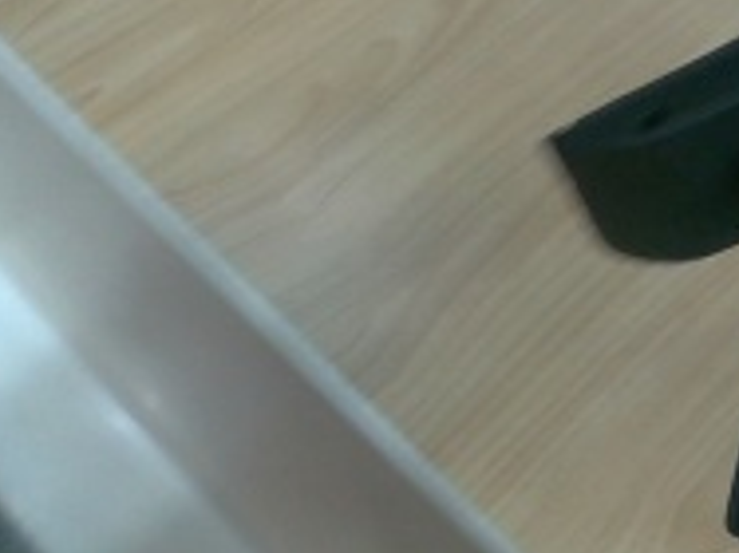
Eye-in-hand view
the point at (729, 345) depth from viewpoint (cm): 34
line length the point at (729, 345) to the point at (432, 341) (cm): 11
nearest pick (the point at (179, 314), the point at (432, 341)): point at (179, 314)
